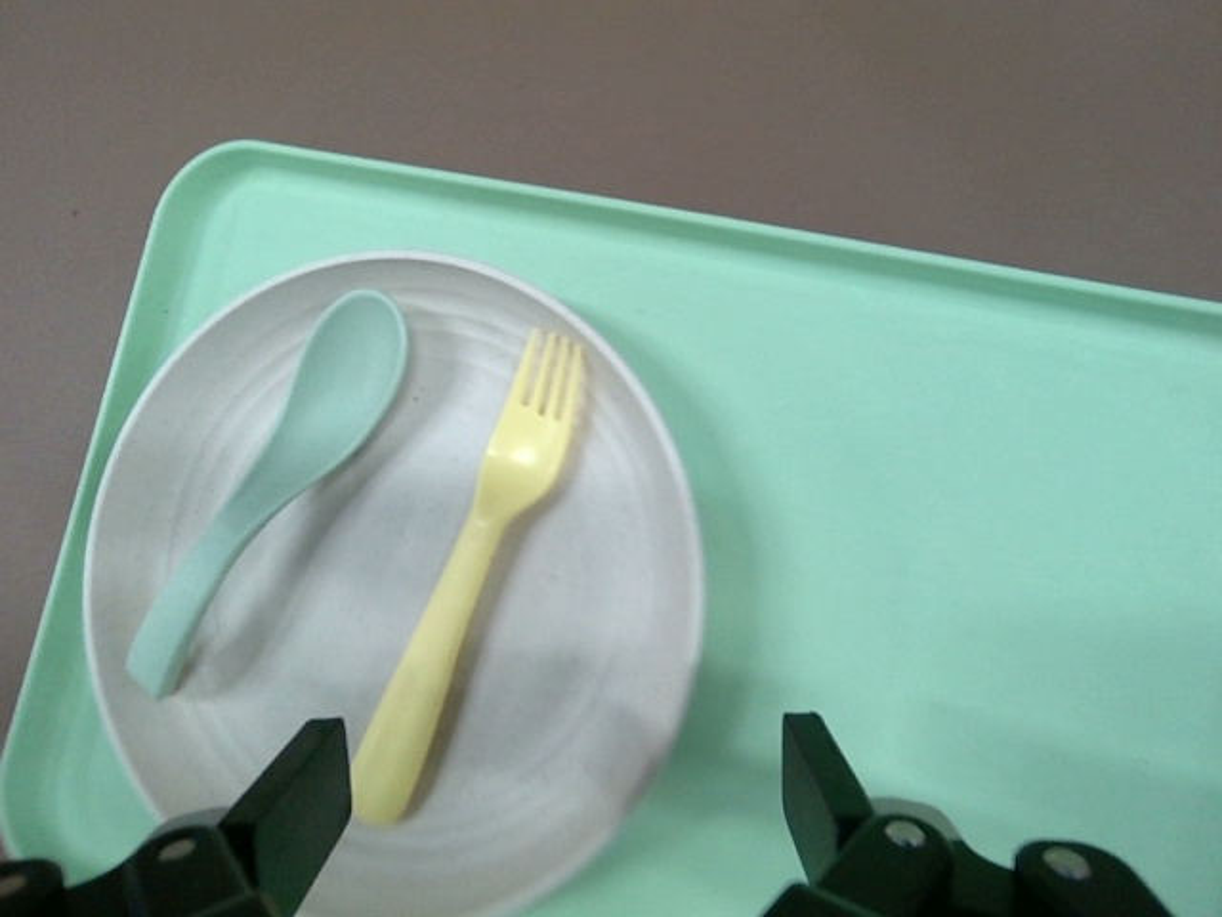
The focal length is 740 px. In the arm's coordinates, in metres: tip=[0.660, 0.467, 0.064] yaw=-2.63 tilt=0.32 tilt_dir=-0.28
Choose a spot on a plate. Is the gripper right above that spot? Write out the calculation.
Plate: pixel (571, 612)
Spot straight below the gripper: (616, 688)
Gap right in the picture ≈ -0.015 m
Gap up in the picture ≈ 0.021 m
Picture right, in the arm's axes = (cos(yaw), sin(yaw)) = (cos(-2.63), sin(-2.63)) = (-0.872, -0.490)
Picture up, in the arm's axes = (-sin(yaw), cos(yaw)) = (0.490, -0.872)
Move = gap right × picture right + gap up × picture up = -0.015 × (-0.872, -0.490) + 0.021 × (0.490, -0.872) = (0.023, -0.011) m
Goal = tip + move = (0.660, 0.467) + (0.023, -0.011) = (0.683, 0.456) m
Distance to move = √(0.023² + (-0.011)²) = 0.025 m
Lined up (within 0.02 m)? 0.025 ≥ 0.02, so no
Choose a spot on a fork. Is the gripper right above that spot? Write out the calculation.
Fork: pixel (470, 574)
Spot straight below the gripper: (616, 688)
Gap right in the picture ≈ -0.042 m
Gap up in the picture ≈ 0.033 m
Picture right, in the arm's axes = (cos(yaw), sin(yaw)) = (cos(-2.63), sin(-2.63)) = (-0.872, -0.490)
Picture up, in the arm's axes = (-sin(yaw), cos(yaw)) = (0.490, -0.872)
Move = gap right × picture right + gap up × picture up = -0.042 × (-0.872, -0.490) + 0.033 × (0.490, -0.872) = (0.053, -0.008) m
Goal = tip + move = (0.660, 0.467) + (0.053, -0.008) = (0.713, 0.459) m
Distance to move = √(0.053² + (-0.008)²) = 0.054 m
Lined up (within 0.02 m)? 0.054 ≥ 0.02, so no
